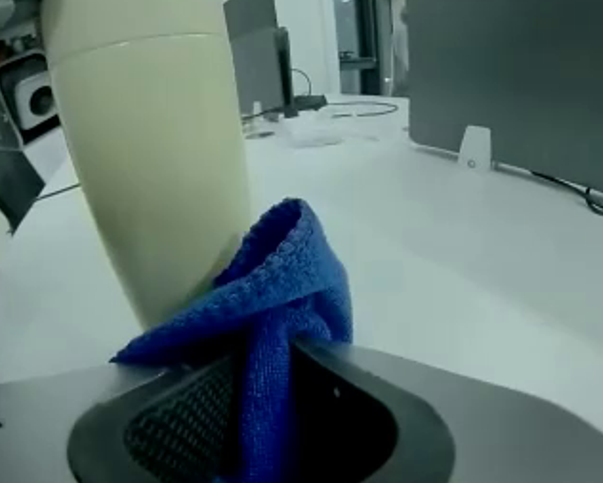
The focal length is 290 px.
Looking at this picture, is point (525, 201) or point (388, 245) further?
point (525, 201)

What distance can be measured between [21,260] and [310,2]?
2.11 meters

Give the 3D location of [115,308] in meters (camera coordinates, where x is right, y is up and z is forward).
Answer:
(-0.138, -0.055, 0.191)

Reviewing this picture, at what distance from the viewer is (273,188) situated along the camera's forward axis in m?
0.37

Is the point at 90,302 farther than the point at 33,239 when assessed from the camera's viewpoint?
No

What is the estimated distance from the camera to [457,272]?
207mm

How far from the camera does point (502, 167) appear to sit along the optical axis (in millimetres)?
365

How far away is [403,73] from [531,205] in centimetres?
139.9

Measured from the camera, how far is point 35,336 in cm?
16.0

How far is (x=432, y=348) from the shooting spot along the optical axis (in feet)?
0.51

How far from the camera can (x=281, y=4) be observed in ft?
4.74

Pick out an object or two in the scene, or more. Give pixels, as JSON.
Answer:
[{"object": "blue cloth", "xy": [254, 287]}]

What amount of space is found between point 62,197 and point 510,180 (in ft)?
2.28

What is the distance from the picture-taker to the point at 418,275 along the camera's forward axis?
20.8cm

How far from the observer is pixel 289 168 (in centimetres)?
42.4

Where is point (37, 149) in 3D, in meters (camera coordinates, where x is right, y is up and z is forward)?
(-1.343, 0.433, 1.056)

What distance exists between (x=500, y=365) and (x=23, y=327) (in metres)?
0.32

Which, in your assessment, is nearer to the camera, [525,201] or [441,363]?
[441,363]
